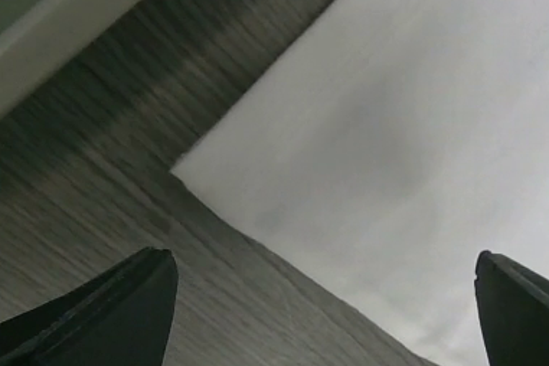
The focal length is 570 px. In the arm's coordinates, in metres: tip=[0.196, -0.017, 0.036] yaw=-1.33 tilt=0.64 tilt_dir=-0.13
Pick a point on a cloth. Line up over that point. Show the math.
Cloth: pixel (548, 82)
Spot straight below the gripper: (301, 234)
Gap right in the image ≈ 0.079 m
Gap up in the image ≈ 0.044 m
Image right, in the arm's axes = (cos(yaw), sin(yaw)) = (cos(-1.33), sin(-1.33)) = (0.238, -0.971)
Image up, in the arm's axes = (-sin(yaw), cos(yaw)) = (0.971, 0.238)
Move = gap right × image right + gap up × image up = 0.079 × (0.238, -0.971) + 0.044 × (0.971, 0.238) = (0.062, -0.066) m
Goal = tip + move = (0.196, -0.017) + (0.062, -0.066) = (0.258, -0.083) m
Length of the move = √(0.062² + (-0.066)²) = 0.091 m
Lined up already (within 0.02 m)? 0.091 ≥ 0.02, so no
